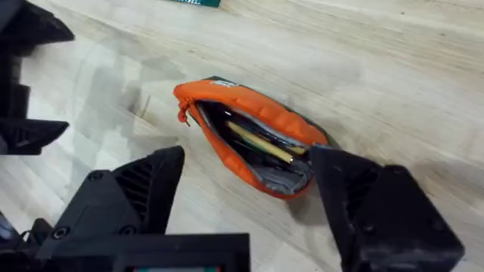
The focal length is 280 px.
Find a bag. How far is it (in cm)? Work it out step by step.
Pixel: (261, 137)
Opposite edges: (225, 165), (266, 96)
Size in pixels = sqrt((266 - 225)^2 + (165 - 96)^2) = 80 px
Physical size ≈ 9.6 cm
Depth = focal length * physical size / size in pixels = 280 * 9.6 / 80 = 33.6 cm
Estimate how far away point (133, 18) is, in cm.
55.7
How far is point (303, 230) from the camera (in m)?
0.359
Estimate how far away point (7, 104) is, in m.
0.332
